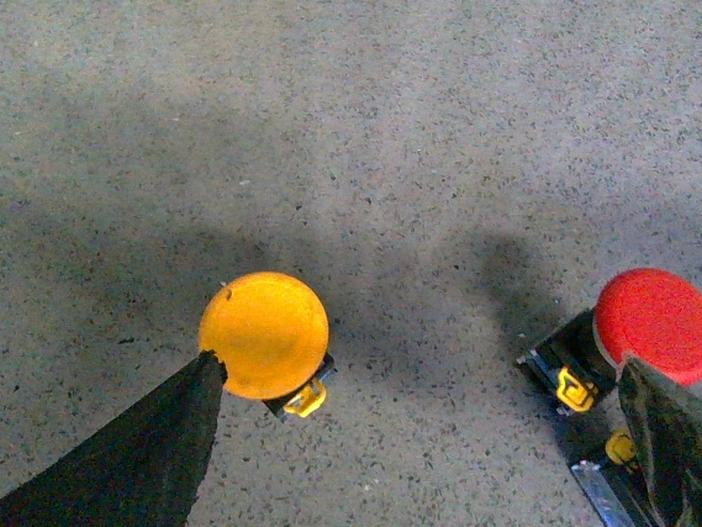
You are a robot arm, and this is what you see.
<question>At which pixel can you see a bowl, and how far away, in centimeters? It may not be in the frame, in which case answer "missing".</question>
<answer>missing</answer>
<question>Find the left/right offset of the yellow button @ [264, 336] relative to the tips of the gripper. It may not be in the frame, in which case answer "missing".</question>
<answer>Left by 3.9 cm.</answer>
